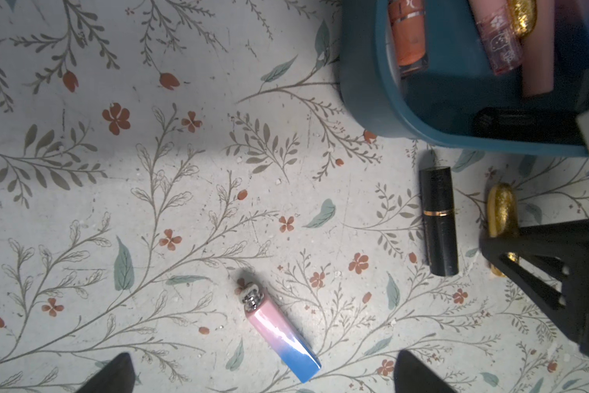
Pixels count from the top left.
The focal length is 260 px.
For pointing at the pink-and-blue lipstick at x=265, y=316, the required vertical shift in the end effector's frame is down.
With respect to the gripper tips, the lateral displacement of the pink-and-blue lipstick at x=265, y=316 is 3mm to the right.
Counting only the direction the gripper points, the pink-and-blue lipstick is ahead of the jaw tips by 70mm.
